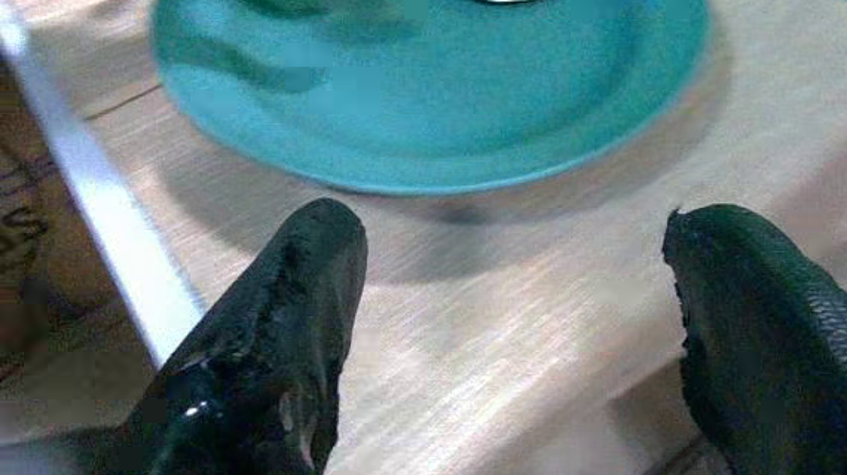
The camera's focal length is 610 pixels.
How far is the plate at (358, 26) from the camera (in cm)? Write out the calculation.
Real span ≈ 22.2 cm
Edge pixels: (155, 26), (706, 26)
Span in pixels = 706 − 155 = 551 px
Depth = focal length × real span / span in pixels = 610 × 22.2 / 551 = 24.6 cm
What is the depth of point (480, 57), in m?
0.264
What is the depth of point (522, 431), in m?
0.181
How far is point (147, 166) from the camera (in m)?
0.241
